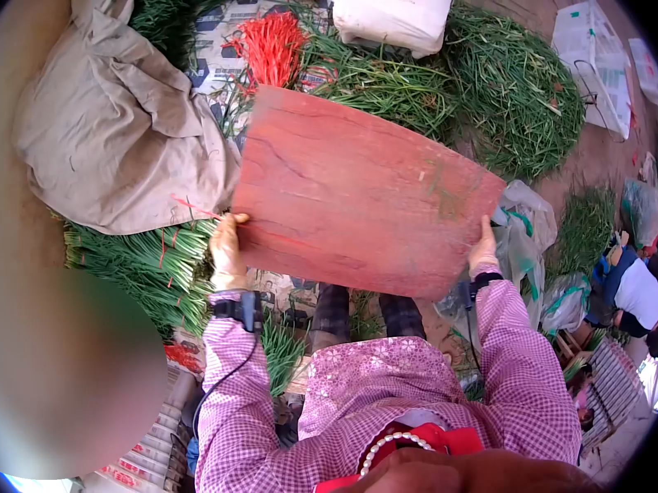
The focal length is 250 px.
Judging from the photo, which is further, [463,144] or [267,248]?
[463,144]

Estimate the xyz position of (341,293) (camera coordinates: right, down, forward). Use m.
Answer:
(0.040, 0.147, 0.781)

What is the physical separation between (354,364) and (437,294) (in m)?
0.314

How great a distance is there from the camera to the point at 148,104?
1.813 ft

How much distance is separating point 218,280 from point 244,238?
0.116 meters

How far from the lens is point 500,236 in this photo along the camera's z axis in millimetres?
791

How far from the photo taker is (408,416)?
24.0 cm

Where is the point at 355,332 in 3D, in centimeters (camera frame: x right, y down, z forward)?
(13.8, 43.8, 123.2)

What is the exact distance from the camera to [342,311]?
0.699 m

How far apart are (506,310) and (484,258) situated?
6.53 inches

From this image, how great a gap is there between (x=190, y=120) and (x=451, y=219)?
34.76 inches

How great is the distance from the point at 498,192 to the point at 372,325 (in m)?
0.922

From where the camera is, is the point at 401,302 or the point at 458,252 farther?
the point at 401,302

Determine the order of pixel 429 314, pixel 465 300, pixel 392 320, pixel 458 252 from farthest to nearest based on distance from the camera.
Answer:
pixel 429 314 > pixel 392 320 > pixel 458 252 > pixel 465 300

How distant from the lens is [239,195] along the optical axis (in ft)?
1.518

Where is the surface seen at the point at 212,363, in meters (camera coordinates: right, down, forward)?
(-0.186, 0.192, 0.348)

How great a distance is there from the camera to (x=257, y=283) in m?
1.053

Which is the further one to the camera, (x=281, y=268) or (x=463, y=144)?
(x=463, y=144)

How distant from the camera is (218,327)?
1.263 feet

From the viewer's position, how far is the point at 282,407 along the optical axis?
1.443 meters

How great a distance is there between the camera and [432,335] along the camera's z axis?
4.221ft

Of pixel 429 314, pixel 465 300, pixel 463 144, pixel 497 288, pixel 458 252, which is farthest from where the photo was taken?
pixel 429 314

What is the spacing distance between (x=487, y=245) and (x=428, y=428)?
1.564 ft
